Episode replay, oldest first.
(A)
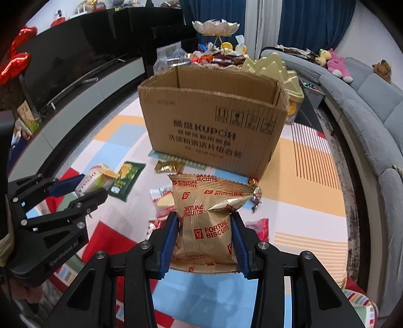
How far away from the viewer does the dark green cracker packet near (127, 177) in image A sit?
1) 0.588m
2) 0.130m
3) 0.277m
3) 0.277m
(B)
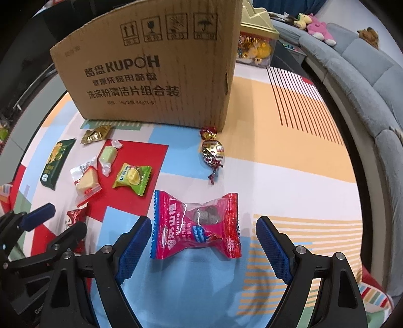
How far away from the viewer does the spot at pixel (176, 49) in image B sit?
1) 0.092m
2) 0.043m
1) 0.092m
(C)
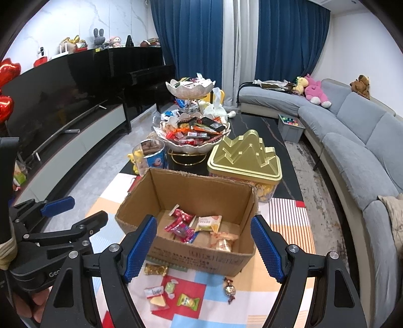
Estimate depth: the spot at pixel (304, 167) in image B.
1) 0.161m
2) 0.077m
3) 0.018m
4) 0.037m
1) 0.161m
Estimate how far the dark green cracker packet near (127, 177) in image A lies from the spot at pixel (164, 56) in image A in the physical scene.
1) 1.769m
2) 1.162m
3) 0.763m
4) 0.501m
4) 0.501m
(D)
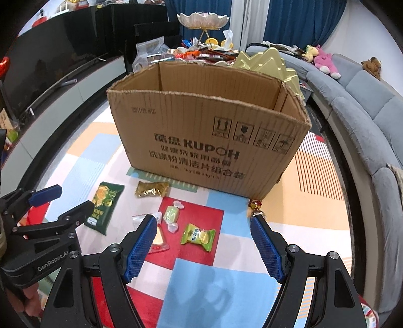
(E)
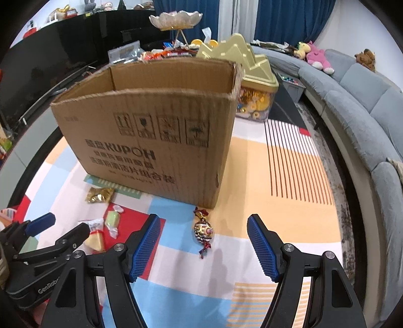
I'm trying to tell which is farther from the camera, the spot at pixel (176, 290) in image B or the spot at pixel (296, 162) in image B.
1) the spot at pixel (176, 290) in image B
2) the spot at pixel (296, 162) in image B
2) the spot at pixel (296, 162) in image B
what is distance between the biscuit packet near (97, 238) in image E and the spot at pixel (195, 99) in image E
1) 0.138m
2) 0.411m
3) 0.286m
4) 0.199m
4) 0.199m
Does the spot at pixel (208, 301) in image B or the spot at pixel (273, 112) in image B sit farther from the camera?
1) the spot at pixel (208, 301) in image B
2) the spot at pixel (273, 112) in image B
2) the spot at pixel (273, 112) in image B
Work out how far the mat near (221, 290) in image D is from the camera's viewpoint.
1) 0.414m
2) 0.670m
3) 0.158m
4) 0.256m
3) 0.158m
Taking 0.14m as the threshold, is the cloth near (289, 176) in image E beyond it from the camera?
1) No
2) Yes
2) Yes
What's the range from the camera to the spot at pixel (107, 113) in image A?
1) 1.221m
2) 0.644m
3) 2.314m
1) 1.221m
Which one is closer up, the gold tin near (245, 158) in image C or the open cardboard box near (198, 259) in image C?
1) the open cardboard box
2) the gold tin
1) the open cardboard box
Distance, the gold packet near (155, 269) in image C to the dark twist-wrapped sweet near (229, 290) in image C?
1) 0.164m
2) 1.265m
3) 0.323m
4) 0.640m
1) 0.164m
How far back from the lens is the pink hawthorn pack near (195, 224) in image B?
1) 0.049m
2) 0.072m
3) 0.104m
3) 0.104m
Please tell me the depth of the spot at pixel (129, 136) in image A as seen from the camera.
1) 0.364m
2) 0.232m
1) 0.364m
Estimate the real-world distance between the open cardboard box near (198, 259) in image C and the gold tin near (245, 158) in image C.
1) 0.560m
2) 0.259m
2) 0.259m
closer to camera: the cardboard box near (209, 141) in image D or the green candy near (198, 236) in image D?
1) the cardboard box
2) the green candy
1) the cardboard box
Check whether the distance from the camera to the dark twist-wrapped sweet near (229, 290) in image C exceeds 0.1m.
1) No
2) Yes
2) Yes
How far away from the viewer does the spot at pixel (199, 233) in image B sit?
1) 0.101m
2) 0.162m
1) 0.101m
